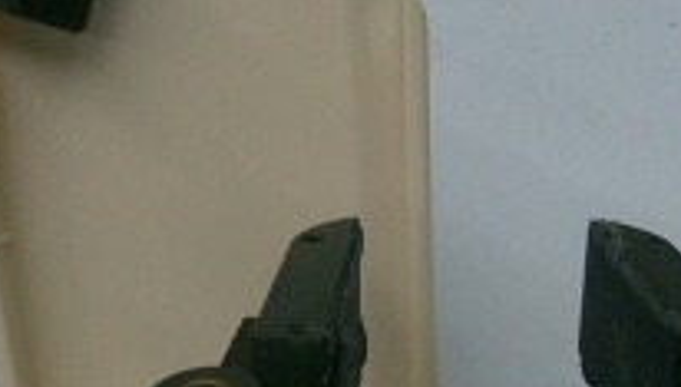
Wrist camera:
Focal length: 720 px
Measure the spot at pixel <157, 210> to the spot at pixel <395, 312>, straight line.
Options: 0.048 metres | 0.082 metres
0.048 metres
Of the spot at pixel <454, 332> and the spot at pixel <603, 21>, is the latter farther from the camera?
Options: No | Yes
Yes
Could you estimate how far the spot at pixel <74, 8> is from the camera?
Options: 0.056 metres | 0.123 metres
0.123 metres
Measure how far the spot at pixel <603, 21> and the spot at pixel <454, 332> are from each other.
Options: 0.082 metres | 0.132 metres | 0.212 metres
0.212 metres
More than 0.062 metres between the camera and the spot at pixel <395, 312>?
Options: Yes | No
Yes
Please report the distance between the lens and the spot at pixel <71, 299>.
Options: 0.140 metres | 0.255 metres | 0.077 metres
0.140 metres
